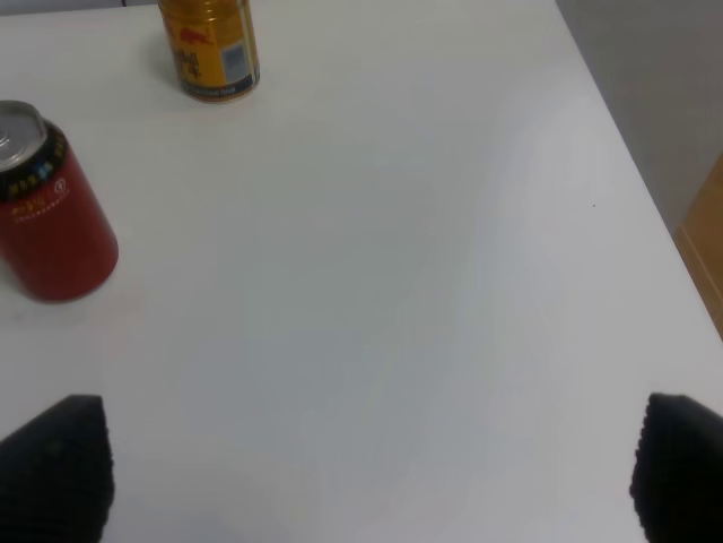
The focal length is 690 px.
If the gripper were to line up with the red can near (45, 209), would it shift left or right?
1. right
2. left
2

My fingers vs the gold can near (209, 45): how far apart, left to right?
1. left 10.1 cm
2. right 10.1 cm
1

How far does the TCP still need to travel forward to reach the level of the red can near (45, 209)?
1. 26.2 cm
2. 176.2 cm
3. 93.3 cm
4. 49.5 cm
1

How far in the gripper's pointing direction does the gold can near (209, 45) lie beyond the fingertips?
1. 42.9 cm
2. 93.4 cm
1

